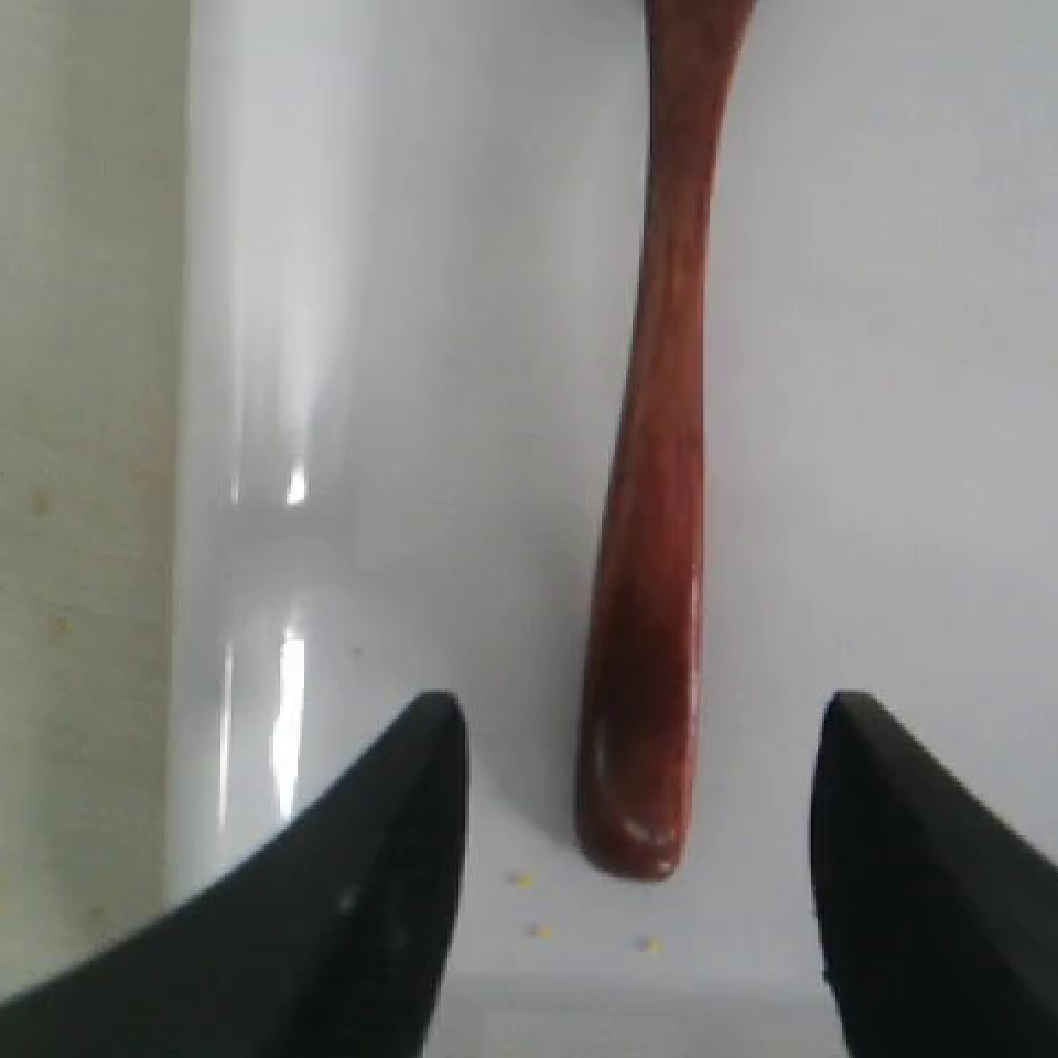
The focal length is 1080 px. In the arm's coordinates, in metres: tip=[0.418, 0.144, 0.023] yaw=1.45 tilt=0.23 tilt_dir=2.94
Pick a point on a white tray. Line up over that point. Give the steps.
White tray: at (1037, 320)
Spot straight below the gripper: (641, 690)
Error right in the picture ≈ 0.052 m
Error up in the picture ≈ 0.051 m
Picture right, in the arm's axes = (cos(yaw), sin(yaw)) = (cos(1.45), sin(1.45)) = (0.121, 0.993)
Picture up, in the arm's axes = (-sin(yaw), cos(yaw)) = (-0.993, 0.121)
Move = error right × picture right + error up × picture up = 0.052 × (0.121, 0.993) + 0.051 × (-0.993, 0.121) = (-0.044, 0.058) m
Target = tip + move = (0.418, 0.144) + (-0.044, 0.058) = (0.374, 0.202) m
Distance to move = √((-0.044)² + 0.058²) = 0.073 m
Already lined up (within 0.02 m)? 0.073 ≥ 0.02, so no
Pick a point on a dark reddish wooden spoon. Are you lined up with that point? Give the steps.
Dark reddish wooden spoon: at (644, 633)
Spot straight below the gripper: (641, 690)
Error right in the picture ≈ 0.000 m
Error up in the picture ≈ 0.008 m
Picture right, in the arm's axes = (cos(yaw), sin(yaw)) = (cos(1.45), sin(1.45)) = (0.121, 0.993)
Picture up, in the arm's axes = (-sin(yaw), cos(yaw)) = (-0.993, 0.121)
Move = error right × picture right + error up × picture up = 0.000 × (0.121, 0.993) + 0.008 × (-0.993, 0.121) = (-0.008, 0.001) m
Target = tip + move = (0.418, 0.144) + (-0.008, 0.001) = (0.410, 0.145) m
Distance to move = √((-0.008)² + 0.001²) = 0.008 m
Lined up (within 0.02 m)? 0.008 < 0.02, so yes
